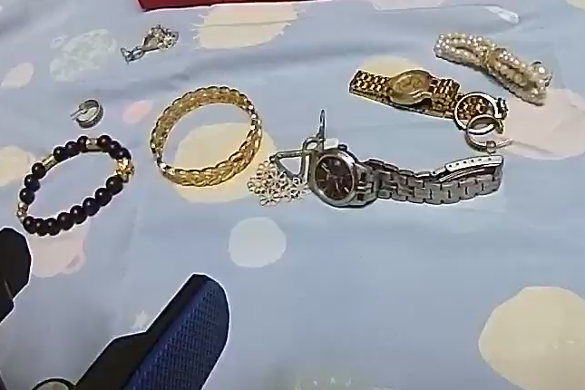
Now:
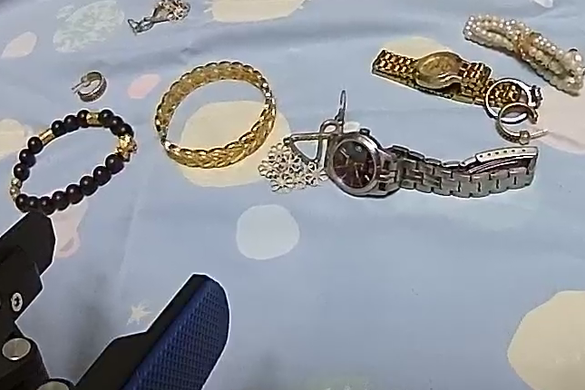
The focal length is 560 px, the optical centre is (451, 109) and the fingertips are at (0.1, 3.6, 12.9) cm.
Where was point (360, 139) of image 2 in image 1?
[338, 154]
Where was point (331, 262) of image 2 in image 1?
[315, 267]
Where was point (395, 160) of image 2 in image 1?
[372, 173]
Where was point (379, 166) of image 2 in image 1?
[357, 178]
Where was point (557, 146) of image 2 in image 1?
[522, 153]
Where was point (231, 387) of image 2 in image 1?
[226, 385]
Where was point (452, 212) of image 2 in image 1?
[424, 218]
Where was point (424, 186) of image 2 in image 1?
[400, 195]
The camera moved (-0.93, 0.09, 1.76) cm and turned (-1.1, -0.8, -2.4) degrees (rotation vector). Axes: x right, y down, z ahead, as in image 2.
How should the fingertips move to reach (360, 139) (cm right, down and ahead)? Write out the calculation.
Same point in image 1: (338, 154)
Lens distortion: too large to triangulate
Depth by eye ≈ 20.6 cm
Right of the camera = (x − centre x) × depth ÷ focal length = (360 − 451) × 20.6 ÷ 560 = -3.3 cm
Down from the camera = (y − centre y) × depth ÷ focal length = (139 − 109) × 20.6 ÷ 560 = 1.1 cm
Offset = (right, down, depth) − fingertips = (-3.3, 1.1, 20.6) − (0.1, 3.6, 12.9) = (-3.4, -2.5, 7.7) cm
Is that point where the fingertips would close? no
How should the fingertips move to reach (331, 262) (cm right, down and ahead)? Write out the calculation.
Same point in image 1: (315, 267)
Lens distortion: too large to triangulate
Depth by eye ≈ 18.9 cm
Right of the camera ≈ -4.2 cm
Down from the camera ≈ 5.4 cm
Offset = (right, down, depth) − fingertips = (-4.2, 5.4, 18.9) − (0.1, 3.6, 12.9) = (-4.3, 1.8, 6.0) cm
Is that point where the fingertips would close? no
